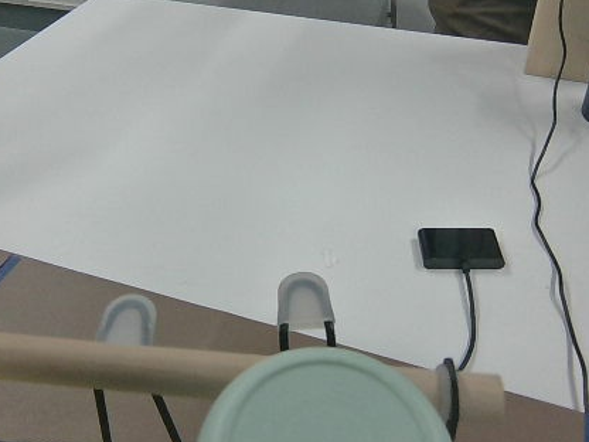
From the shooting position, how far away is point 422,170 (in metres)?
0.738

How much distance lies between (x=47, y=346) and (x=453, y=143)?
2.118ft

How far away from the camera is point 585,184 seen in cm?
71.9

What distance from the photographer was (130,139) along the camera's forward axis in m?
0.787

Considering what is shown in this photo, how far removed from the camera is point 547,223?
672 millimetres

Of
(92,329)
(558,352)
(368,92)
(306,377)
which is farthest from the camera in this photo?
(368,92)

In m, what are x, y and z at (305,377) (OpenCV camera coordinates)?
(0.002, 0.037, 0.160)

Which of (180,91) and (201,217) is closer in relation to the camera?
(201,217)

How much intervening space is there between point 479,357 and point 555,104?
43.4 centimetres

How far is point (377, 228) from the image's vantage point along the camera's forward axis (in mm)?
665

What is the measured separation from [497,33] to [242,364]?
111.9cm

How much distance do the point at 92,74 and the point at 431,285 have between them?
0.580m

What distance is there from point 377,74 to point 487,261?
381 mm

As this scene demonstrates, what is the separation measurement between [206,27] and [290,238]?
51.6cm

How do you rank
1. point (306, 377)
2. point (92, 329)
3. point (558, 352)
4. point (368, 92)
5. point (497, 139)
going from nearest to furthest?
point (306, 377) → point (92, 329) → point (558, 352) → point (497, 139) → point (368, 92)

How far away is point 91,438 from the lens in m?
0.376

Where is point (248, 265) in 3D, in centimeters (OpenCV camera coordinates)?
(-4.4, 4.2, 62.6)

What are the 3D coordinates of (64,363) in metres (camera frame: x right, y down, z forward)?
(-0.070, 0.043, 0.203)

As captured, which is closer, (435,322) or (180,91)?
(435,322)

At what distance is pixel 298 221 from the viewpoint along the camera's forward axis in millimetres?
674

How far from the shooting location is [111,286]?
0.467 meters

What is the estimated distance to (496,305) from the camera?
58.9 centimetres
